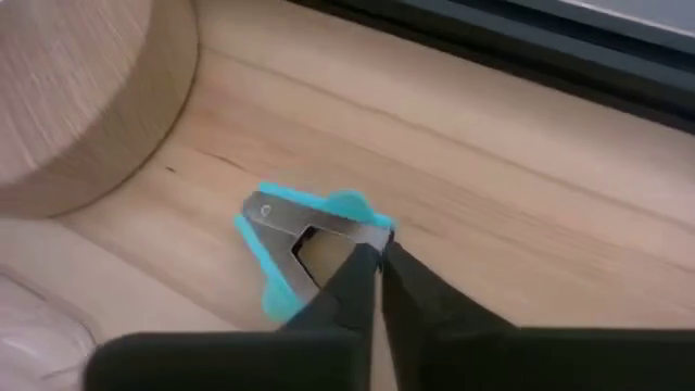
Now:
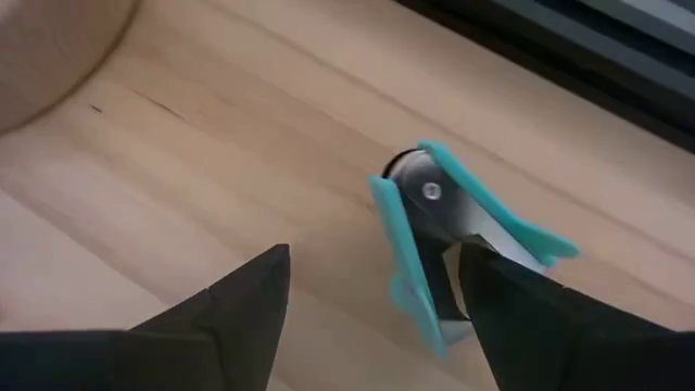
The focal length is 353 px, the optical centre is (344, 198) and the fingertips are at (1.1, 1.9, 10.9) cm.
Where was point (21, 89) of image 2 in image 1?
[114, 161]
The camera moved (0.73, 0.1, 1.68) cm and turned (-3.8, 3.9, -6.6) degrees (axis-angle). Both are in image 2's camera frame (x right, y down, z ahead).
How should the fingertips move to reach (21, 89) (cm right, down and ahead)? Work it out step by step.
Same point in image 1: (114, 161)
Lens distortion: small
Without the rotation = (114, 161) rotated by (3.8, -3.9, 6.6) degrees = (83, 105)
Shift in x = 83 - 21 = 62 px
Pixels from centre = 83 - 344 = -261 px
Depth = (focal length * move right - pixels from centre * move ahead) / shift = (353 * 0.73 - (-261) * 1.68) / 62 = (257.69 - (-438.48)) / 62 = 696.17 / 62 = 11.2 cm
Right of the camera ≈ -10.4 cm
Down from the camera ≈ -3.5 cm
From the fingertips = (right, down, depth) - fingertips = (-10.4, -3.5, 11.2) - (1.1, 1.9, 10.9) = (-11.5, -5.4, 0.3) cm
Is that point where the fingertips would close? no
